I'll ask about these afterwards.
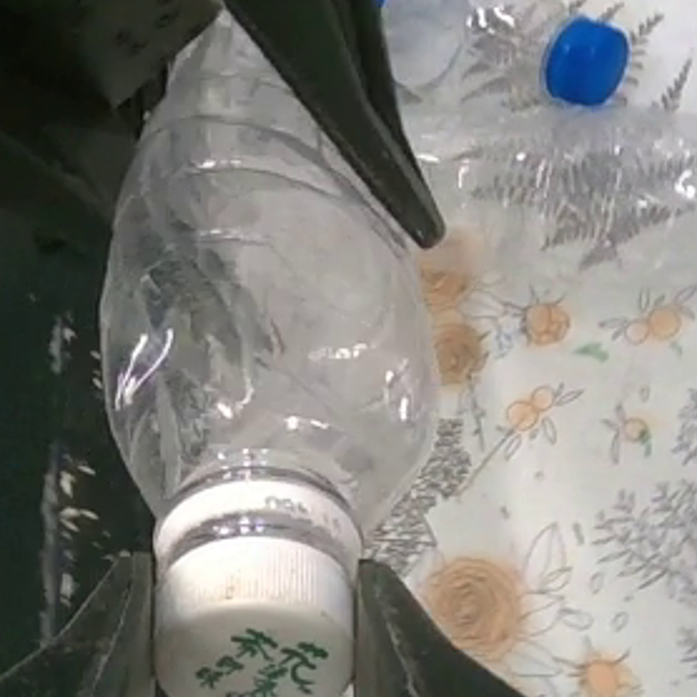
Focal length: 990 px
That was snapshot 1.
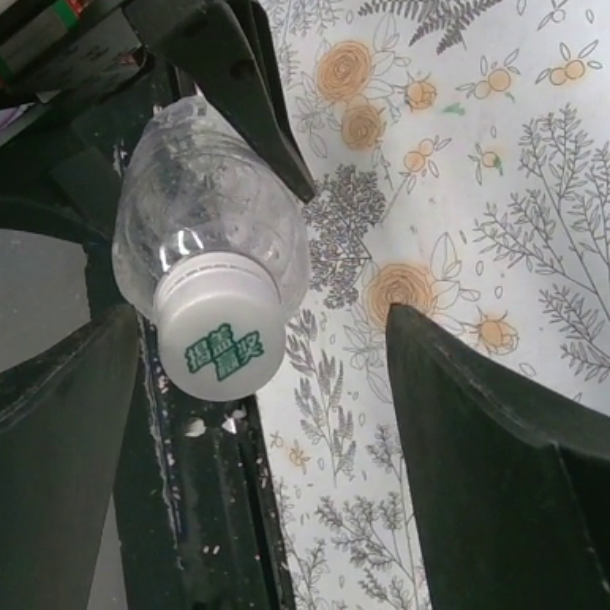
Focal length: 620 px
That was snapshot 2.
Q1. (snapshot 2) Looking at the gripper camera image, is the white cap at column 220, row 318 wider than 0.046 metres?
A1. no

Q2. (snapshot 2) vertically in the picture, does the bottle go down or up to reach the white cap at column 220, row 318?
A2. down

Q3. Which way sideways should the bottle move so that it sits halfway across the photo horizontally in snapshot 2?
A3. right

